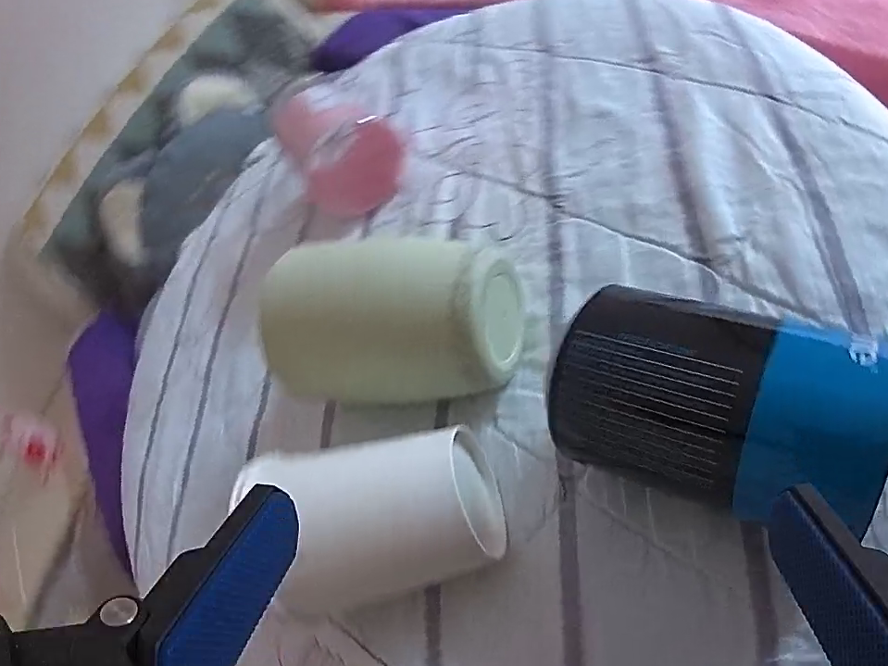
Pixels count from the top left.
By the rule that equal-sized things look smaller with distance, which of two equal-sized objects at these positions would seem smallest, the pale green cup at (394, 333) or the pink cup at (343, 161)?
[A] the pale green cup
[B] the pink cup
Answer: [B]
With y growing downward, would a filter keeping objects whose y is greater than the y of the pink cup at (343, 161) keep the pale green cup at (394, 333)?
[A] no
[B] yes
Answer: [B]
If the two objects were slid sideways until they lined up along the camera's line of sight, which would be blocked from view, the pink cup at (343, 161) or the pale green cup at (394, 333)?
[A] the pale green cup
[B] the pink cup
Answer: [B]
